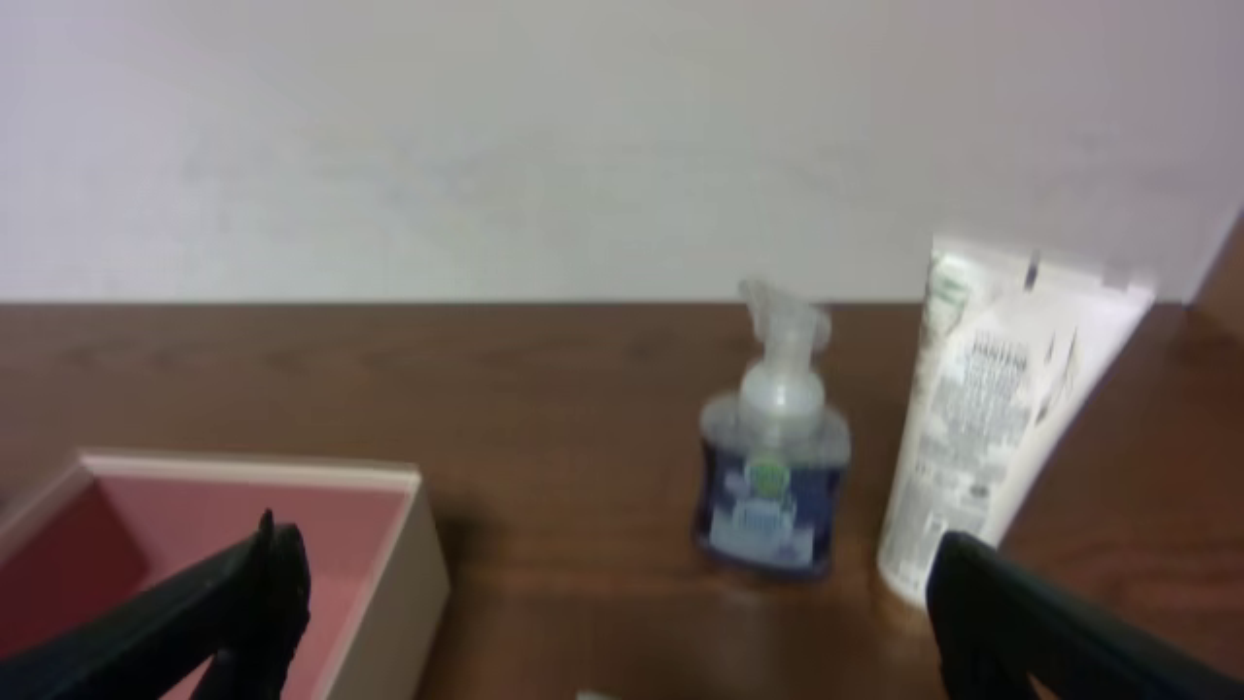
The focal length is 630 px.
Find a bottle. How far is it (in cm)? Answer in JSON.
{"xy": [774, 436], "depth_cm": 31.2}
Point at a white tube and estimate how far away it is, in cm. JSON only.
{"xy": [1025, 333], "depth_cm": 24.6}
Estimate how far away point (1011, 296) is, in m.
0.246
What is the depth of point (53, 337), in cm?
60.5
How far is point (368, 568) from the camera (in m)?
0.361
